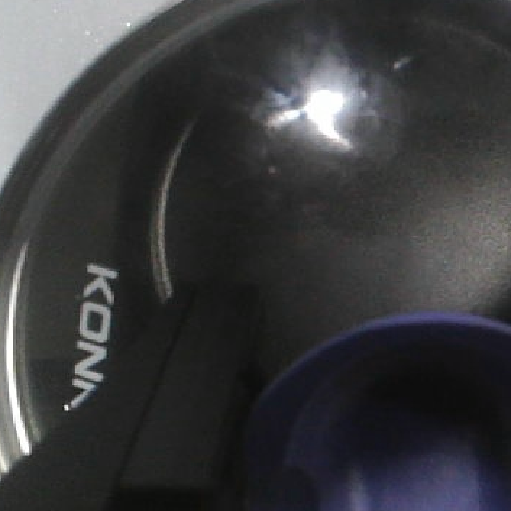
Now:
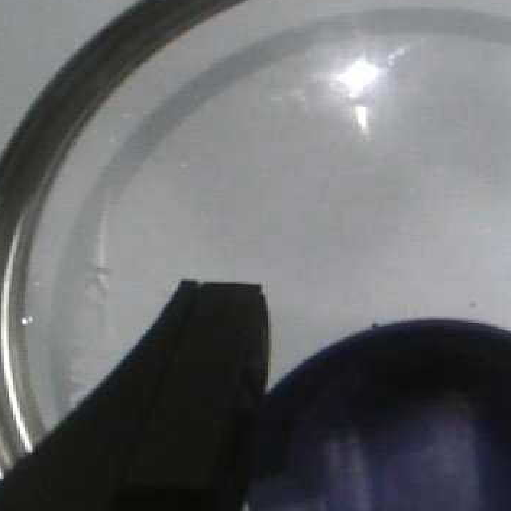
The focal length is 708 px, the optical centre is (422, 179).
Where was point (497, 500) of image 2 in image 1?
moved
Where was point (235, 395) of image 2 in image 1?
on the gripper
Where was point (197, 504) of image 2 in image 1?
on the gripper
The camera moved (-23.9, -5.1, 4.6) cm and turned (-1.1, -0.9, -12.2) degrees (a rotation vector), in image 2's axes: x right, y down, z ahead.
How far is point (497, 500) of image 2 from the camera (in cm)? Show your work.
In image 1: it moved, so can't triangulate
Depth by eye ~ 9.5 cm
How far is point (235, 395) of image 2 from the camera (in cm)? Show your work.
In image 1: it moves with the camera, so can't triangulate
Depth by eye ~ 8.5 cm
